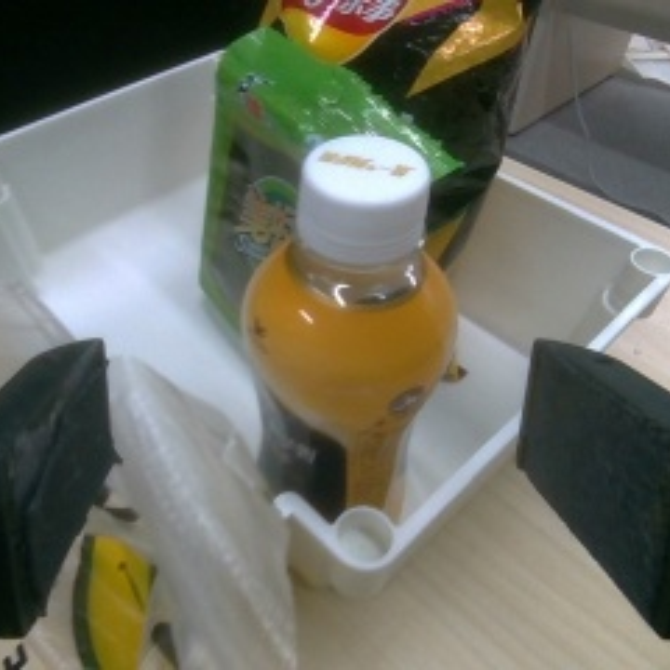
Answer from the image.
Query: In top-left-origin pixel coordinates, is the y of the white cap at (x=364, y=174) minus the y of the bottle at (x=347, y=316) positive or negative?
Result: Negative
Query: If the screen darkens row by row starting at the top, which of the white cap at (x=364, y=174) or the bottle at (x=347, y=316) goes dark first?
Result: The white cap
